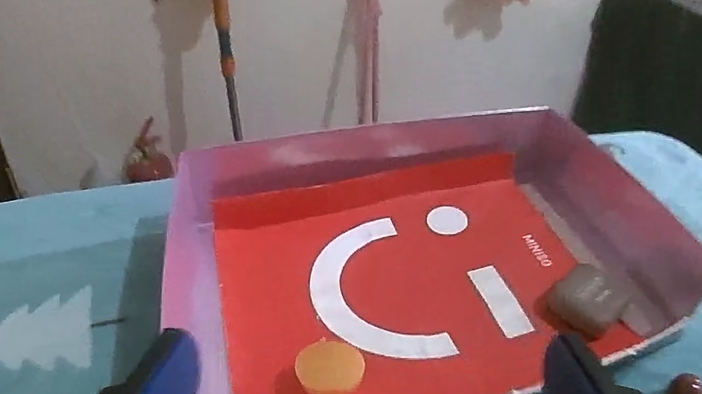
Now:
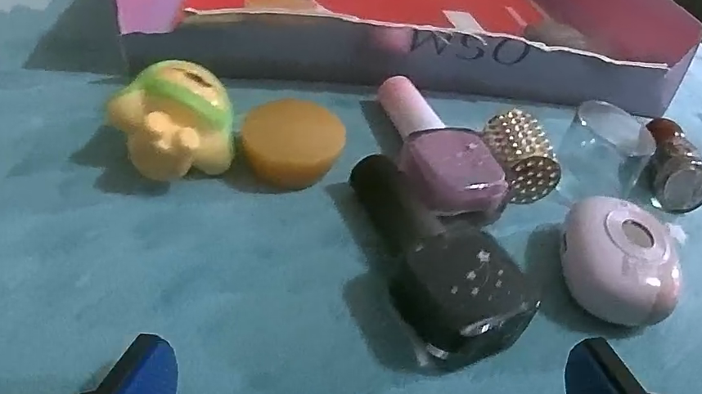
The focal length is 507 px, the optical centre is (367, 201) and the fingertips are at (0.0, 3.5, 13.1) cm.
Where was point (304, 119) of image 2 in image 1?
out of view
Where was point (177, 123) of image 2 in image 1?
out of view
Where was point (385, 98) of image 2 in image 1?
out of view
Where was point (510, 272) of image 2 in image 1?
out of view
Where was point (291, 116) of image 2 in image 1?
out of view
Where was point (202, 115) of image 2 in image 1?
out of view
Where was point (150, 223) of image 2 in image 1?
out of view
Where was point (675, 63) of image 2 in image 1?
[695, 305]
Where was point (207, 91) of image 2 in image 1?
out of view
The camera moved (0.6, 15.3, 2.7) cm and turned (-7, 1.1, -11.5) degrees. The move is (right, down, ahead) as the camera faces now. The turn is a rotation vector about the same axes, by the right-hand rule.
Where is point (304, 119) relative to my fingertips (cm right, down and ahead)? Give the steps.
Match in image 1: out of view, so can't triangulate
Depth ≈ 18.2 cm
Right of the camera = (x − centre x) × depth / focal length = (304 − 367) × 18.2 / 507 = -2.3 cm
Down from the camera = (y − centre y) × depth / focal length = (119 − 201) × 18.2 / 507 = -2.9 cm
From the fingertips = (right, down, depth) − fingertips = (-2.3, -2.9, 18.2) − (0.0, 3.5, 13.1) = (-2.3, -6.4, 5.1) cm
Between the fingers? no
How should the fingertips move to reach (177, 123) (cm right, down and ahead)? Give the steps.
Match in image 1: out of view, so can't triangulate
Depth ≈ 15.4 cm
Right of the camera ≈ -6.1 cm
Down from the camera ≈ -2.5 cm
From the fingertips = (right, down, depth) − fingertips = (-6.1, -2.5, 15.4) − (0.0, 3.5, 13.1) = (-6.1, -6.0, 2.3) cm
Between the fingers? no
